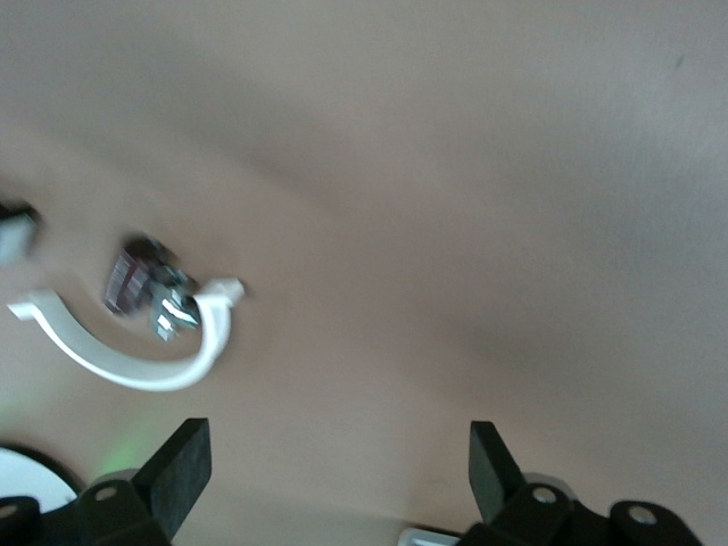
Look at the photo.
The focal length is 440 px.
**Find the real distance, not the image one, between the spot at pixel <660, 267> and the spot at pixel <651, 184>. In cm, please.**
6.0

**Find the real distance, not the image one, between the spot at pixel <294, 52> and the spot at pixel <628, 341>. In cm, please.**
29.8

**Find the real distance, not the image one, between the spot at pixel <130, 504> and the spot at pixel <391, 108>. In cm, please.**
23.1

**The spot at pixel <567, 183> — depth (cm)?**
26.8

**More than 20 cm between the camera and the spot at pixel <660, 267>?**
yes

